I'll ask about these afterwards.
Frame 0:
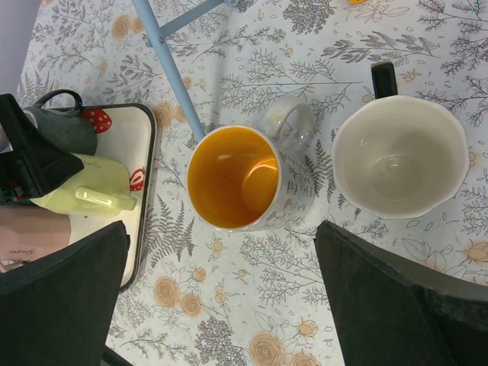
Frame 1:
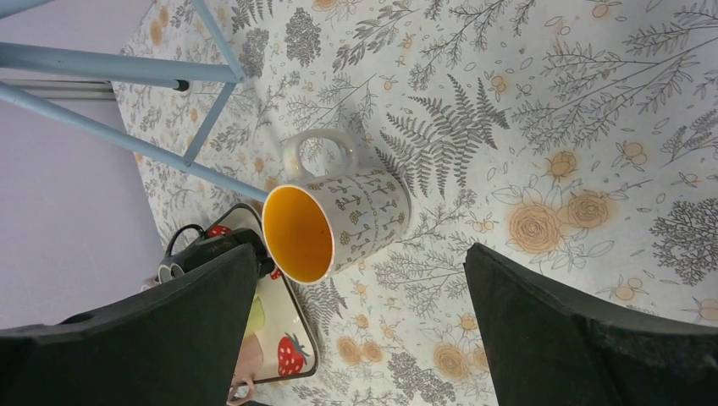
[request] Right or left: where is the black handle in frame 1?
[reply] Left
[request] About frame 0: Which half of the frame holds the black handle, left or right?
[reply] Right
